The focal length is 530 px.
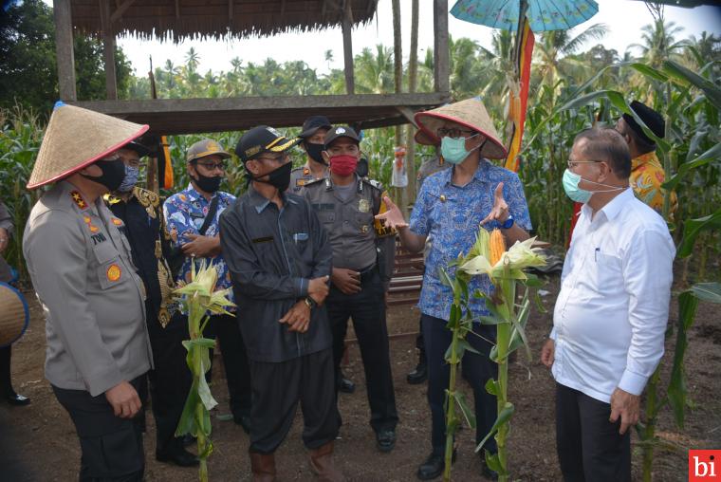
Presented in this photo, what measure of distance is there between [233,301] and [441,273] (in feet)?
5.23

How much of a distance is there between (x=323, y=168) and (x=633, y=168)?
2230 mm

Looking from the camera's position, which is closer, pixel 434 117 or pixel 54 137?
pixel 54 137

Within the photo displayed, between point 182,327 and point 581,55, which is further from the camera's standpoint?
point 581,55

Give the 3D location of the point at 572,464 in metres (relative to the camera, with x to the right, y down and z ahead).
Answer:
(1.00, 1.06, 2.52)

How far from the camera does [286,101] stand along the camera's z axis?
460cm

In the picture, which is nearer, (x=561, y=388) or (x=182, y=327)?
(x=561, y=388)

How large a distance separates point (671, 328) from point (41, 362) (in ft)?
18.4

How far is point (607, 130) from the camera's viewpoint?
7.53 ft

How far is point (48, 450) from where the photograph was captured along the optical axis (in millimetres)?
3818

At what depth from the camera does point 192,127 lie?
614 cm

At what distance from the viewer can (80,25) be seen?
6.63 meters

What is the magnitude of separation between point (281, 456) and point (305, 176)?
2.13 meters

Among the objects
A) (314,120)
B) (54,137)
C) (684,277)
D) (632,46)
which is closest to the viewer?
(54,137)

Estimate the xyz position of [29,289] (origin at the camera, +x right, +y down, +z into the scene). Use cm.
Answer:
(-492, 73, 794)

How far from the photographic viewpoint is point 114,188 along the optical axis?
243 cm

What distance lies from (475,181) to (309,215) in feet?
3.30

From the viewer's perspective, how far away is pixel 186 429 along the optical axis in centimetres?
250

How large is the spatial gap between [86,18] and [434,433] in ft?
20.9

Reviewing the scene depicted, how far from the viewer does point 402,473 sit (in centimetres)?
338

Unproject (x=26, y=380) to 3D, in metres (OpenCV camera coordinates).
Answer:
(-3.16, 1.31, 5.05)

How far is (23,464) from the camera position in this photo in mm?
3578

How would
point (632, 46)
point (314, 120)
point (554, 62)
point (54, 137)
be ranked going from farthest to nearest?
point (632, 46)
point (554, 62)
point (314, 120)
point (54, 137)
